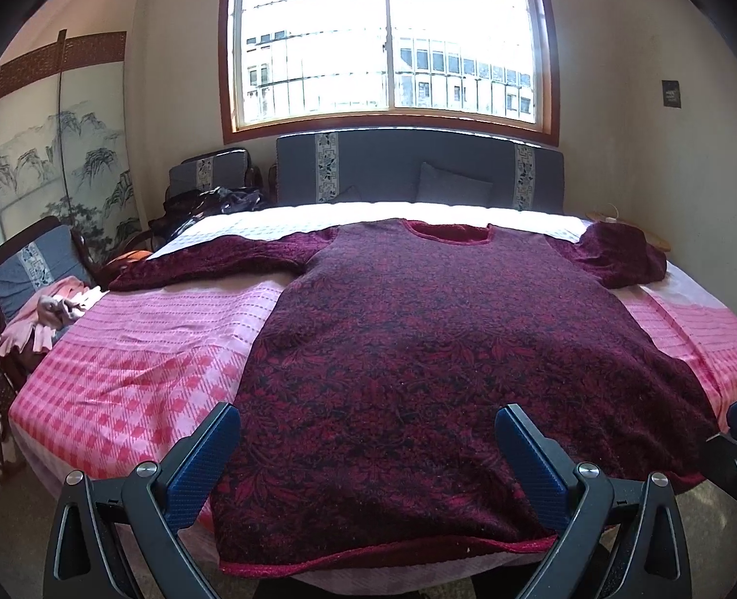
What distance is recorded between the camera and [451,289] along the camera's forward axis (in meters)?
0.319

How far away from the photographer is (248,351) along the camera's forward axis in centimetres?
25.5

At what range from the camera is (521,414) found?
9.2cm

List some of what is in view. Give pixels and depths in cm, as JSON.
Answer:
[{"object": "pink checked cover", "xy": [136, 372], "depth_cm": 23.3}, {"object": "dark red patterned knit sweater", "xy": [443, 358], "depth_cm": 21.9}]

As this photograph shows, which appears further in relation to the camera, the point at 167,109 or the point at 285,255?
the point at 167,109

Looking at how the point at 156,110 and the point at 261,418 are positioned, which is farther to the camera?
the point at 156,110

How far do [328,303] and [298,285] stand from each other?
0.052 meters

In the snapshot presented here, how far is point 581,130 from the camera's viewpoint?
1294 mm

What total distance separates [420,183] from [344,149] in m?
0.420

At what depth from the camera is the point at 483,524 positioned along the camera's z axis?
0.119 meters

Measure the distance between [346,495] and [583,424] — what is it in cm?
16.1

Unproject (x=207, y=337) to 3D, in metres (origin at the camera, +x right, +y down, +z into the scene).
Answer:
(-0.161, 0.036, 0.267)

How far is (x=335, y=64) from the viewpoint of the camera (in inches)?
56.84

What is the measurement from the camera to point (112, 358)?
25.2cm

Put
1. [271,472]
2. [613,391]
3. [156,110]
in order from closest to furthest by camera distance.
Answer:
[271,472]
[613,391]
[156,110]

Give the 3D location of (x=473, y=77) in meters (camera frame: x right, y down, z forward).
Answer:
(0.655, -1.406, 1.422)

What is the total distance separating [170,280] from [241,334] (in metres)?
0.239

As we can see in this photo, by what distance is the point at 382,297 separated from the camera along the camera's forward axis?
30.6cm
